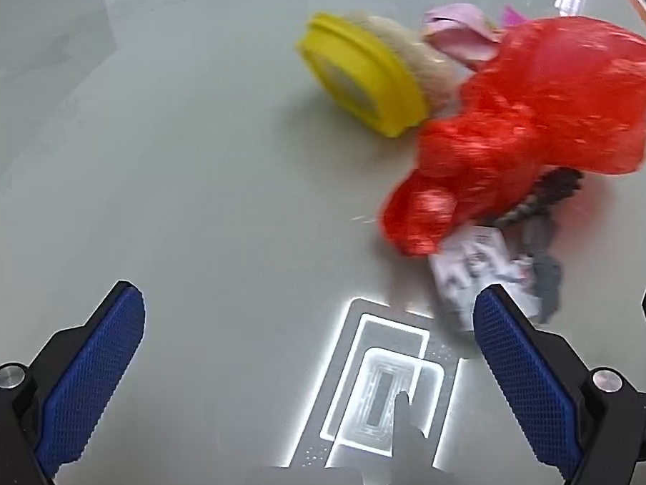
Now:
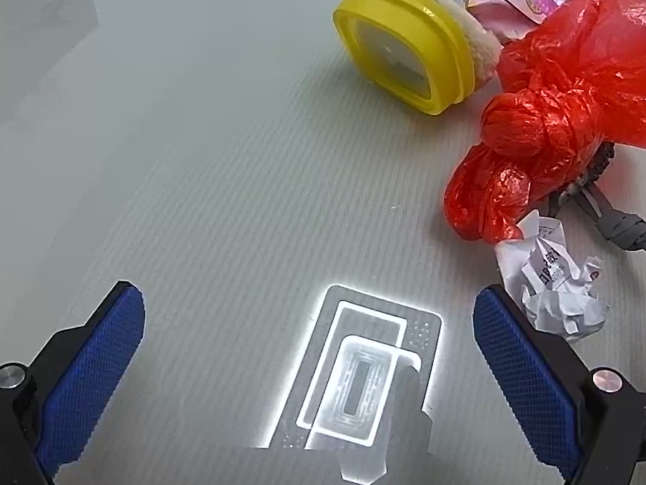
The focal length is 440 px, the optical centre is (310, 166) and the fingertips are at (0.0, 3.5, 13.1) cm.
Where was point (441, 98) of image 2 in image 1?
[394, 123]
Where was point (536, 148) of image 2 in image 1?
[453, 169]
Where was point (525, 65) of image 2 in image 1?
[469, 91]
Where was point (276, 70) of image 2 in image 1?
[259, 98]
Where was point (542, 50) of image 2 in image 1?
[480, 76]
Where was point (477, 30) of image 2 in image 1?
[428, 60]
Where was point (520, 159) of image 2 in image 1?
[442, 180]
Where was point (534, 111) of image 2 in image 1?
[457, 135]
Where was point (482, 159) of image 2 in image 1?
[413, 180]
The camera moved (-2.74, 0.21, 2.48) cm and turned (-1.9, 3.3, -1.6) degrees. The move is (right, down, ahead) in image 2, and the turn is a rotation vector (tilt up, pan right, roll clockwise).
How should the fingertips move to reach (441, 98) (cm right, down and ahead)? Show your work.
Match in image 1: (394, 123)
Lens distortion: small
Corrected for the turn = (394, 123) rotated by (1.9, -3.3, 1.6) degrees = (370, 111)
Shift in x = 370 − 441 = -71 px
Pixels from centre = 370 − 310 = 60 px
Depth = (focal length × move right − pixels from centre × move ahead) / shift = (440 × (-2.74) − 60 × 2.48) / (-71) = (-1205.6 − 148.8) / (-71) = -1354.4 / (-71) = 19.1 cm
Right of the camera ≈ 6.0 cm
Down from the camera ≈ -3.1 cm
From the fingertips = (right, down, depth) − fingertips = (6.0, -3.1, 19.1) − (0.0, 3.5, 13.1) = (6.0, -6.6, 6.0) cm
Is that point where the fingertips would close? no
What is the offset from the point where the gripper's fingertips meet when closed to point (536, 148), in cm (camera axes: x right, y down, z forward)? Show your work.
Match in image 1: (453, 169)
Lens distortion: too large to triangulate
Depth ≈ 13.9 cm
Right of the camera ≈ 7.9 cm
Down from the camera ≈ -0.6 cm
From the fingertips = (right, down, depth) − fingertips = (7.9, -0.6, 13.9) − (0.0, 3.5, 13.1) = (7.9, -4.1, 0.8) cm
Is that point where the fingertips would close? no
